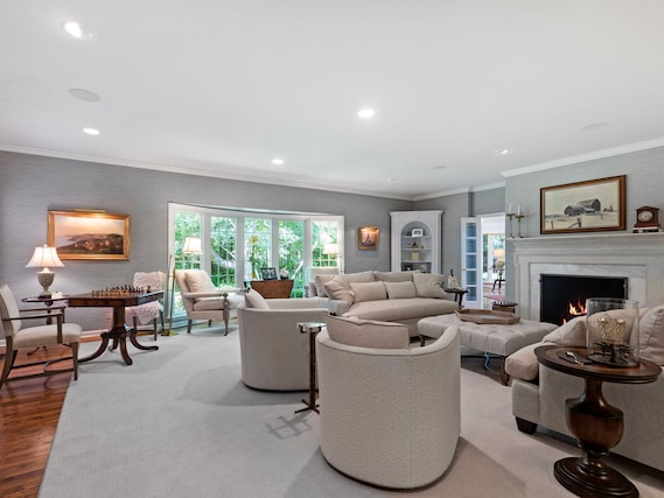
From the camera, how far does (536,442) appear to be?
2.40 metres

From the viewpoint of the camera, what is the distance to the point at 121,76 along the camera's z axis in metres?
2.80

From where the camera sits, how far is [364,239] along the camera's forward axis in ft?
26.0

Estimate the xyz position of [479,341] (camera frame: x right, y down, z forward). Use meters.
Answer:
(1.45, 0.91, 3.60)

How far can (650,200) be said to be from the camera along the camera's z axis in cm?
474

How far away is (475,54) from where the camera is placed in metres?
2.58

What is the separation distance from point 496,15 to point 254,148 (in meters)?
3.35

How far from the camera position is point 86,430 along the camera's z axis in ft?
7.92

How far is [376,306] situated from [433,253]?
3530 mm

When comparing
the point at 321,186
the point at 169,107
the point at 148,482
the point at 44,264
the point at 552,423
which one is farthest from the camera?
the point at 321,186

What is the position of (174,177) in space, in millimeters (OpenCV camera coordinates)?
(-2578, -1161, 5684)

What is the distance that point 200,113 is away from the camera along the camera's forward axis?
3.61 meters

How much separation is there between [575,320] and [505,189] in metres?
4.38

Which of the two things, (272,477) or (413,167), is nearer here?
(272,477)

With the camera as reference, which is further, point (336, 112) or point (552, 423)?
point (336, 112)

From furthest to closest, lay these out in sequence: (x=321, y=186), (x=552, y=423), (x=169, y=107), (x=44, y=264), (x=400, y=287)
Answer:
(x=321, y=186), (x=400, y=287), (x=44, y=264), (x=169, y=107), (x=552, y=423)

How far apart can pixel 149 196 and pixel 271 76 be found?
3.57m

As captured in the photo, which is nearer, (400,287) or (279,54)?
(279,54)

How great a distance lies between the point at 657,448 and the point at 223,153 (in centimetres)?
511

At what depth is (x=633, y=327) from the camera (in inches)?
84.9

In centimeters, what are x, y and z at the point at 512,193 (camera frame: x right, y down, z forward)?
(306, -95, 622)

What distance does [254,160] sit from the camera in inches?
213

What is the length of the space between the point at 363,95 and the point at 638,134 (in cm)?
357
